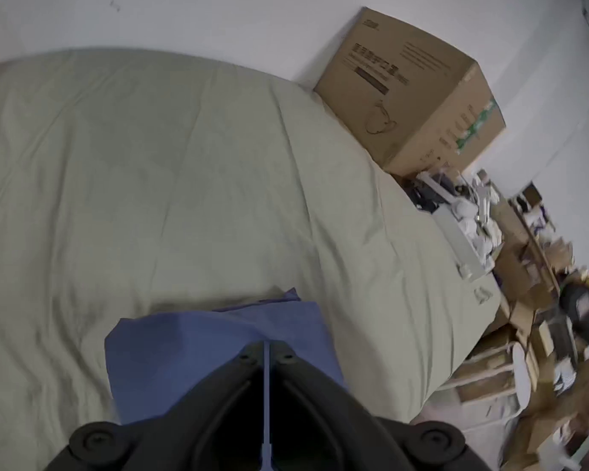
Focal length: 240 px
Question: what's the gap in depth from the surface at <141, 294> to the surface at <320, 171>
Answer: 32.5 cm

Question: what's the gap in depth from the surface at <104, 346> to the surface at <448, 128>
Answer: 52.5 cm

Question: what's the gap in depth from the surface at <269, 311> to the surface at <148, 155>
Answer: 5.5 cm

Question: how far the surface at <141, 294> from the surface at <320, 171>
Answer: 44.1 cm

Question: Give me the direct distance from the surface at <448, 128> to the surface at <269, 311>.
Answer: 83.8 cm

